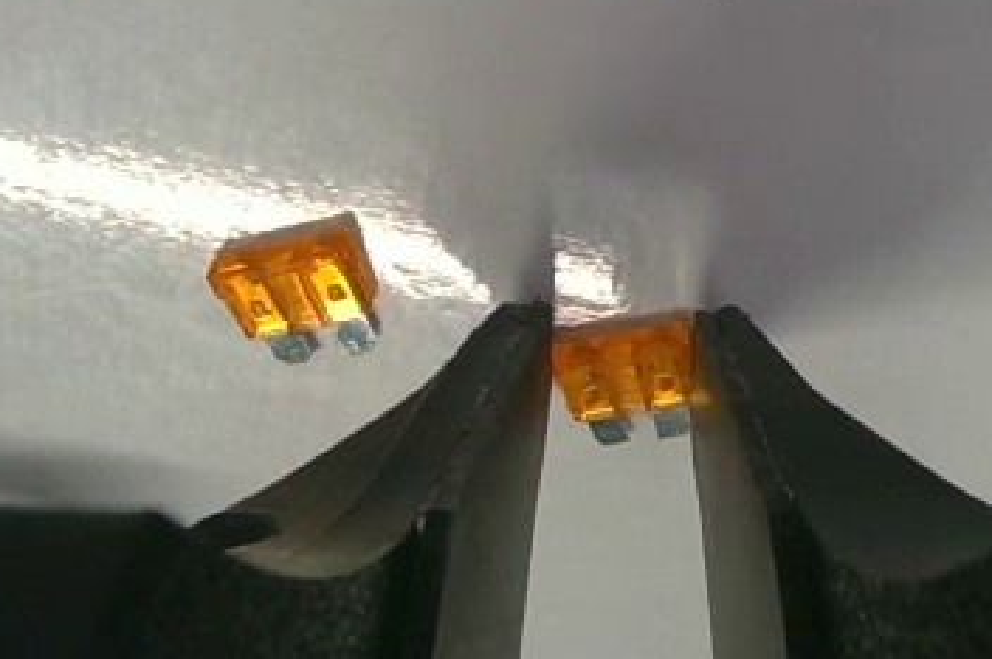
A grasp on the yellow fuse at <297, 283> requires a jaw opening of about 1.9 cm.
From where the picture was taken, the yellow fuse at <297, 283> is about 14.4 cm away.
